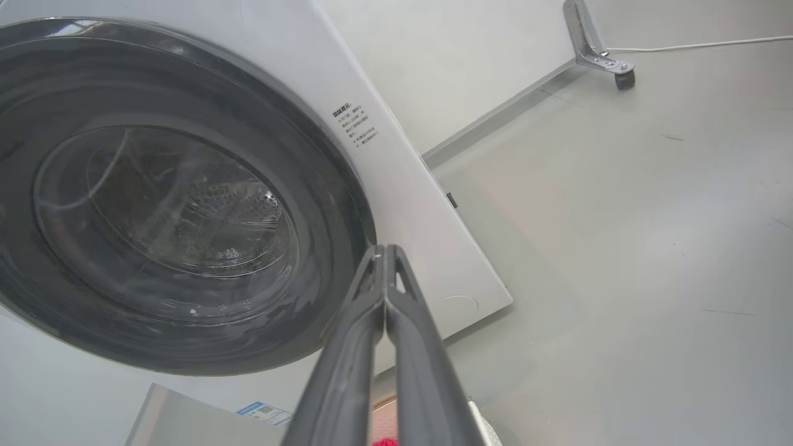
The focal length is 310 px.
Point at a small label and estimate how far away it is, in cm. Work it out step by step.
Position in the image: (350, 116)
Opposite edges: (343, 105), (368, 142)
Apparent size = √((368 − 343)² + (142 − 105)²) = 45 px
Actual size ≈ 4.5 cm
Distance = focal length × actual size / apparent size = 310 × 4.5 / 45 = 31.0 cm
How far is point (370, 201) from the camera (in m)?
0.373
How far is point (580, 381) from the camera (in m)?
0.432
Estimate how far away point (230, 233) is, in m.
0.437
